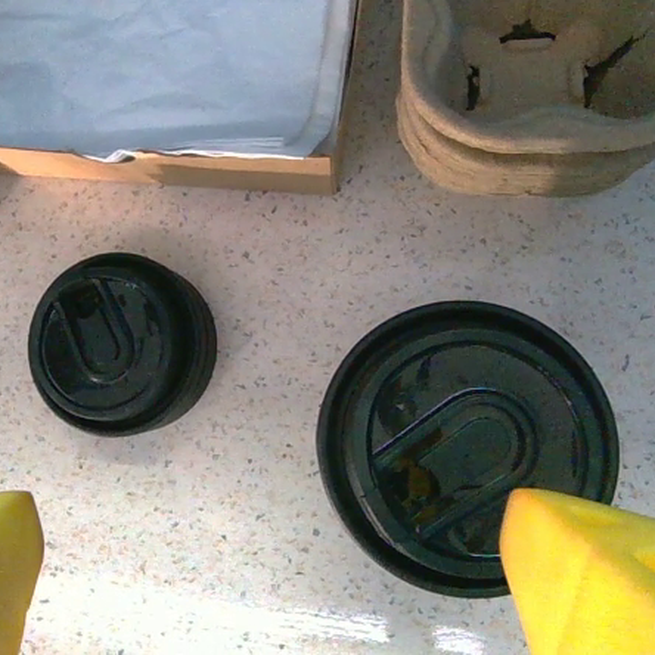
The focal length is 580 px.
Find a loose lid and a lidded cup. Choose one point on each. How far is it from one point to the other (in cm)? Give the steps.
Loose lid: pixel (123, 342), depth ≈ 26.4 cm
Lidded cup: pixel (466, 441), depth ≈ 16.3 cm
Gap in the image plane ≈ 12.3 cm
Depth gap = 26.4 − 16.3 = 10.1 cm
Total distance = √(gap in the image plane² + depth gap²) = √(12.3² + 10.1²) = 15.9 cm
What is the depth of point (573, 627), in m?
0.074
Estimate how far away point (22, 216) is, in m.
0.327
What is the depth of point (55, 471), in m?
0.308
